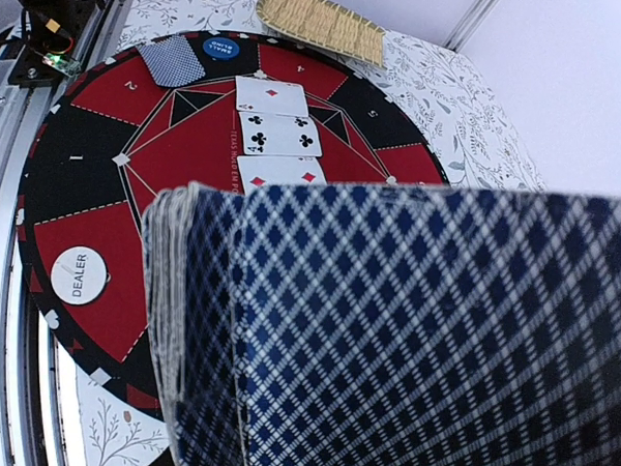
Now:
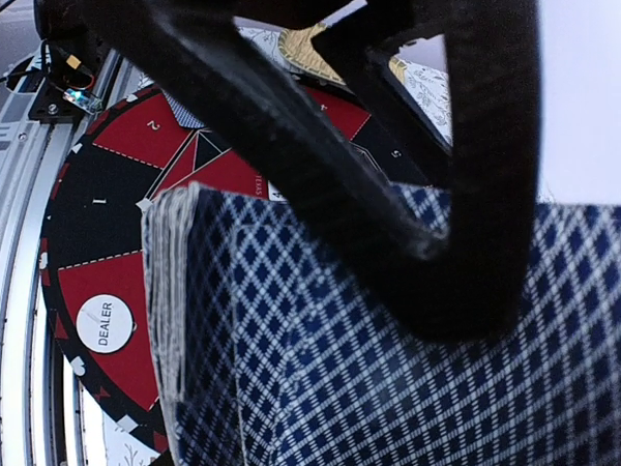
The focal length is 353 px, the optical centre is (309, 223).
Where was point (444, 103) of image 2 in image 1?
[423, 69]
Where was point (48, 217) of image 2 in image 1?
[25, 175]
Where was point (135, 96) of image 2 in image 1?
[113, 59]
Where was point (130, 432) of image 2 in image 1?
[103, 385]
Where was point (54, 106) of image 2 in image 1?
[33, 70]
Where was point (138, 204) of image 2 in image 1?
[114, 159]
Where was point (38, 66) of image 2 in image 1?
[18, 35]
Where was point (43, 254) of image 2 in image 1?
[20, 210]
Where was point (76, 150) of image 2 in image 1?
[54, 111]
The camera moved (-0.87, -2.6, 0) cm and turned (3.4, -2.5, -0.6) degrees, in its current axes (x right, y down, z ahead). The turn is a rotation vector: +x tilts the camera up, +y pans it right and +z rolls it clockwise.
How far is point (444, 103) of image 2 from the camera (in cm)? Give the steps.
Same point in image 1: (423, 69)
Lens distortion: too large to triangulate
Depth by eye ≈ 58.2 cm
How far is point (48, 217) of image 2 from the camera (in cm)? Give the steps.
Same point in image 1: (25, 175)
Lens distortion: too large to triangulate
Depth by eye ≈ 26.1 cm
